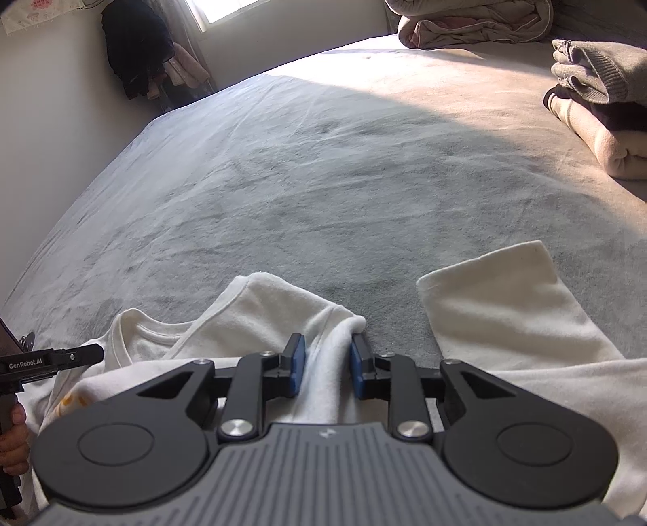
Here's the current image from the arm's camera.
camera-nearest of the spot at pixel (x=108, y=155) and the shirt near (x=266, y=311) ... The shirt near (x=266, y=311)
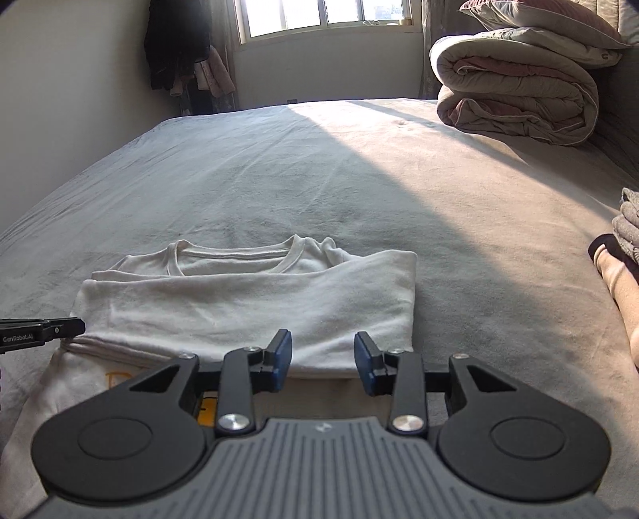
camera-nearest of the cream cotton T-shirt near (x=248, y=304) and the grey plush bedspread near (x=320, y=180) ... The cream cotton T-shirt
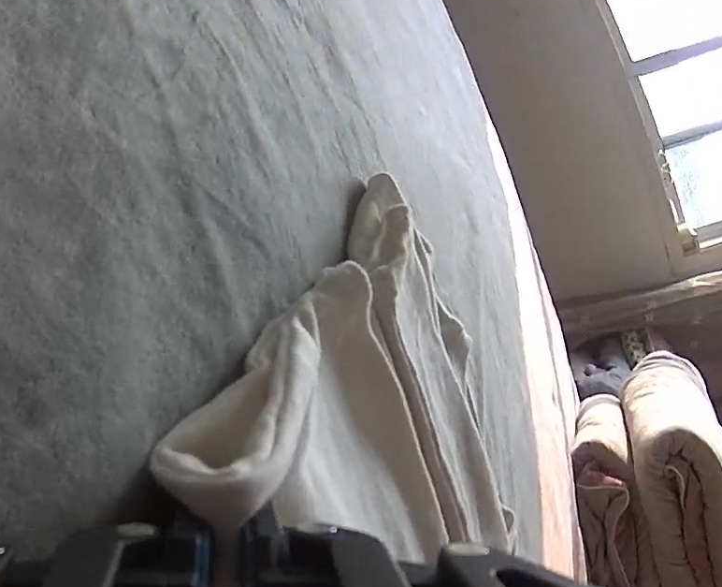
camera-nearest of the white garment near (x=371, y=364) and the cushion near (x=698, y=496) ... The white garment
